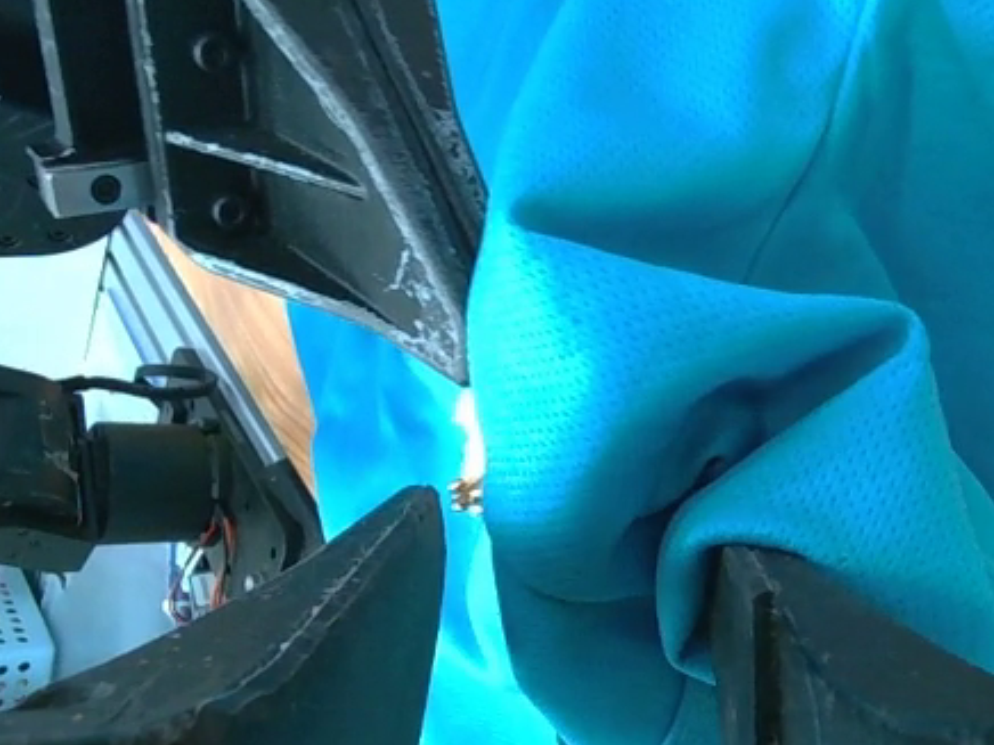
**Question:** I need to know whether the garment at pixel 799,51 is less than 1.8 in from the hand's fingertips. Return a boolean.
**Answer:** false

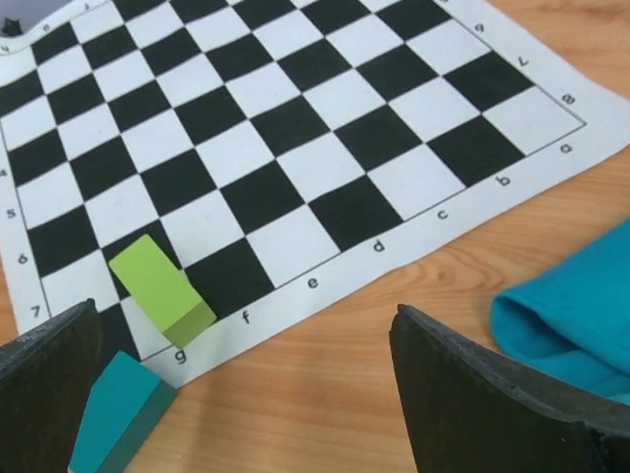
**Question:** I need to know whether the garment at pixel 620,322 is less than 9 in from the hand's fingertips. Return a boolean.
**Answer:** true

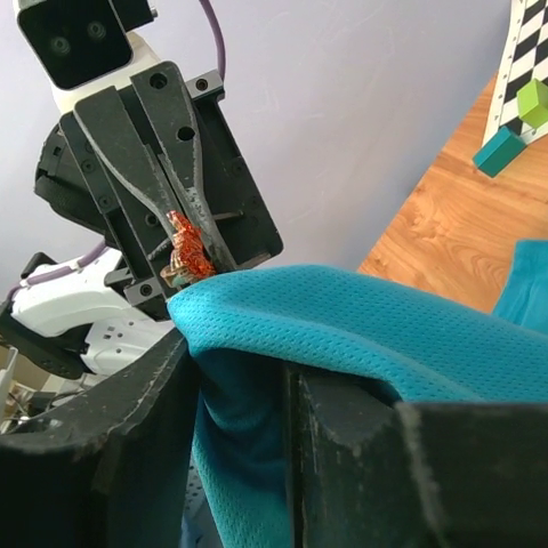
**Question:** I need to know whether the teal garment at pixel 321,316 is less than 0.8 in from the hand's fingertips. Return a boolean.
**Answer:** false

